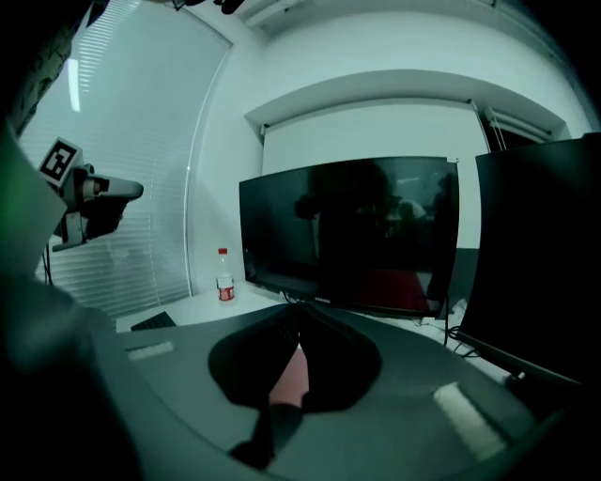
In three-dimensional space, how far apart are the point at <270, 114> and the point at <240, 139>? 24.6 centimeters
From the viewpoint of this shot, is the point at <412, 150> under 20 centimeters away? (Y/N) N
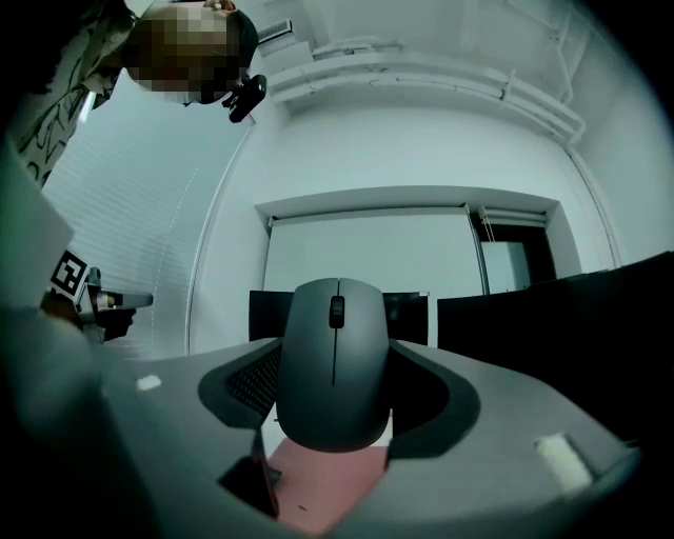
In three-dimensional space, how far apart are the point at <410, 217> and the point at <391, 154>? 40.7 centimeters
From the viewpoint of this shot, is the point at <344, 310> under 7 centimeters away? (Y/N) N
